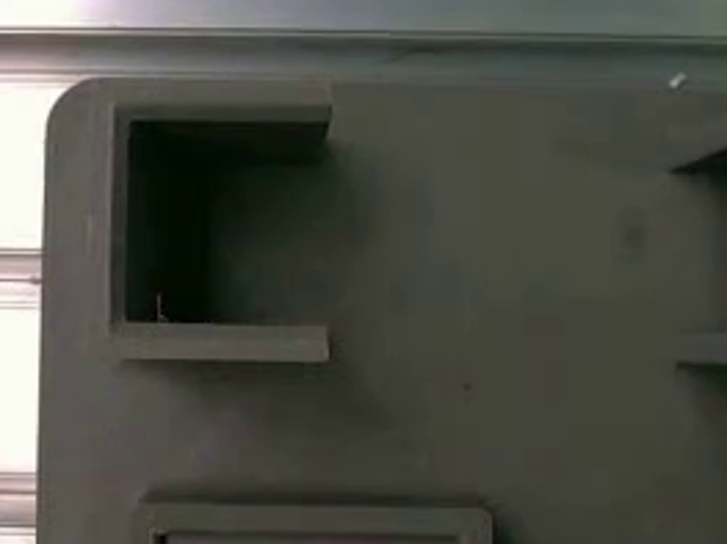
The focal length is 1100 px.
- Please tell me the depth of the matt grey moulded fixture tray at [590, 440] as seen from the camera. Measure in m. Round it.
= 0.19
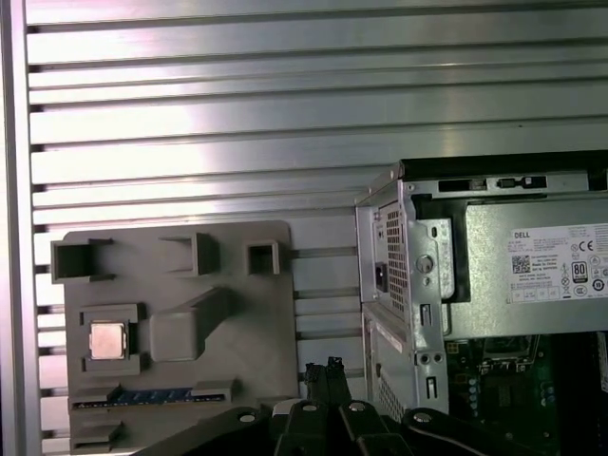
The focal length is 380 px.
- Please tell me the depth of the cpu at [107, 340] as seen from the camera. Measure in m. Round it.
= 0.34
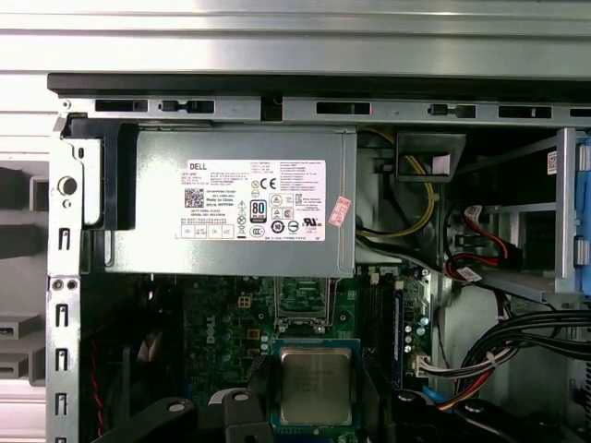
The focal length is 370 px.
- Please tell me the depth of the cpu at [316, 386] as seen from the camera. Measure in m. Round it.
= 0.15
